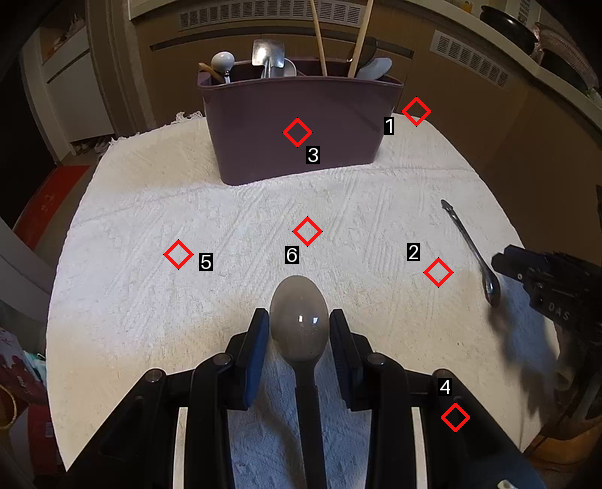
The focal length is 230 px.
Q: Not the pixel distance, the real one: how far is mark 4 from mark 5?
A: ~20.2 cm
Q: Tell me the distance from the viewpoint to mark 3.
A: ~18.4 cm
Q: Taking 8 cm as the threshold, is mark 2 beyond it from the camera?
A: yes
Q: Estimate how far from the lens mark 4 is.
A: ~4.5 cm
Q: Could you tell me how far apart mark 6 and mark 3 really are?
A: ~8.9 cm
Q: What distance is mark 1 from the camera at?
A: ~56.2 cm
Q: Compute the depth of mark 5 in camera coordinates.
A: ~17.3 cm
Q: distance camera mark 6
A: ~19.3 cm
